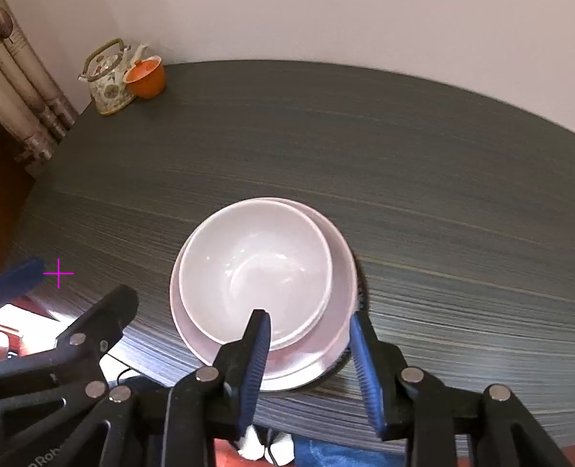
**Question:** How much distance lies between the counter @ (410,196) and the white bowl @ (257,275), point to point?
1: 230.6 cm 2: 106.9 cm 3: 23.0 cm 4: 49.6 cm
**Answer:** 3

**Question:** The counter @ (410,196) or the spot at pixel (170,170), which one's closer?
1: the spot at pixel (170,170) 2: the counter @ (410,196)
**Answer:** 2

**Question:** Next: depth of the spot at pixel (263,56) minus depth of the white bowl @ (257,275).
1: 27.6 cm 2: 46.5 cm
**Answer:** 1

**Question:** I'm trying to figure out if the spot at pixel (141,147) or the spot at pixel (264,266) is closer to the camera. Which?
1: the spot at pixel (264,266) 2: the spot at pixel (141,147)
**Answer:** 1

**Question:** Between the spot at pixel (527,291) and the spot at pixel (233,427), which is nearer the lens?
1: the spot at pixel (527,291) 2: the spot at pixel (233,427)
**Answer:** 2

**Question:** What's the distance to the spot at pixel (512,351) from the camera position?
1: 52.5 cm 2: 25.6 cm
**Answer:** 2

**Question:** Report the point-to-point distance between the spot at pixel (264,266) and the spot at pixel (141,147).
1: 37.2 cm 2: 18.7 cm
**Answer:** 1

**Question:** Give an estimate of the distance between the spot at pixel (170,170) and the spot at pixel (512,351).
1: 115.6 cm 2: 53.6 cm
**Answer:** 2

